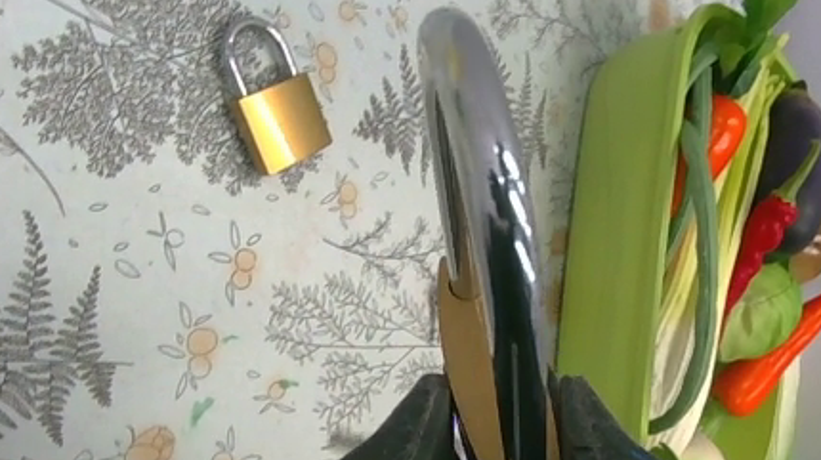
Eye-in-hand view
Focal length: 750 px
Could you tell me how long the brass padlock seen at (281, 121) is in the real world (cm)? Answer: 5.7
please estimate depth for the brass padlock seen at (281, 121)
I need it in cm. Answer: 29.4
